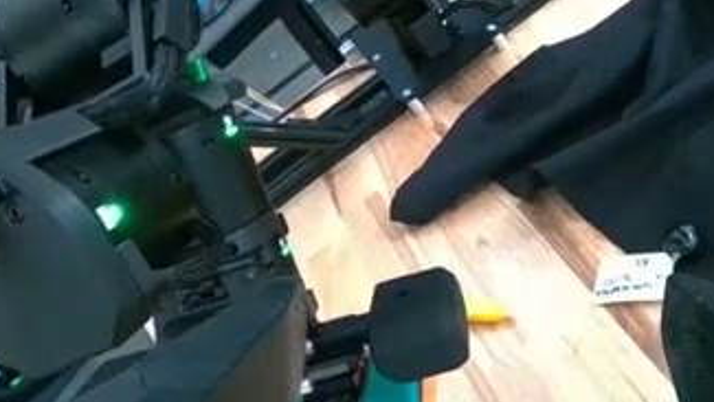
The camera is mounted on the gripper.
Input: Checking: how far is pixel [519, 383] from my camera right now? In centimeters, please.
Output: 44.6
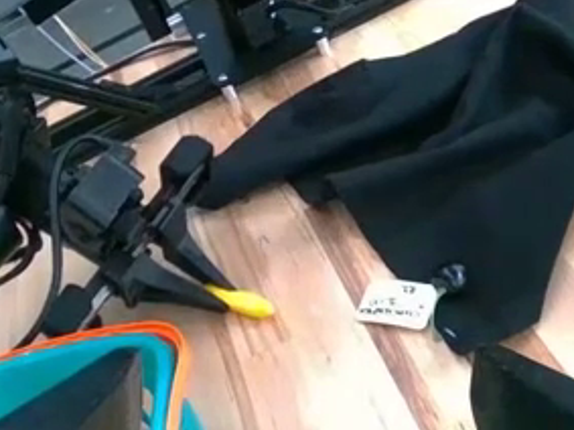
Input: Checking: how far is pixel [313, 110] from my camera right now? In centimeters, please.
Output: 60.4
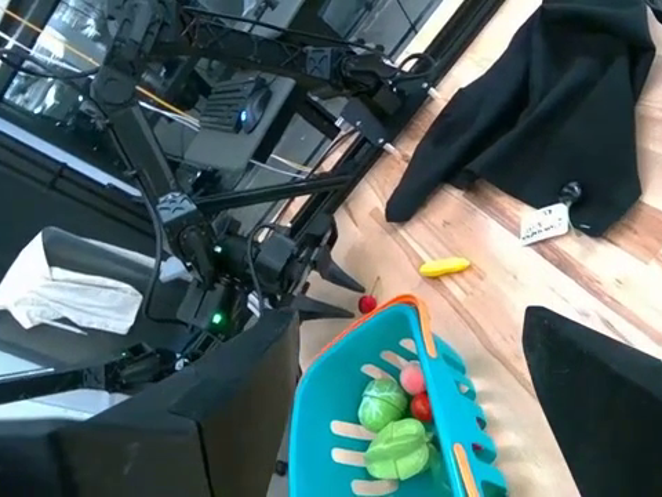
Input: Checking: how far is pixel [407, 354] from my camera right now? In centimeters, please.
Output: 43.9
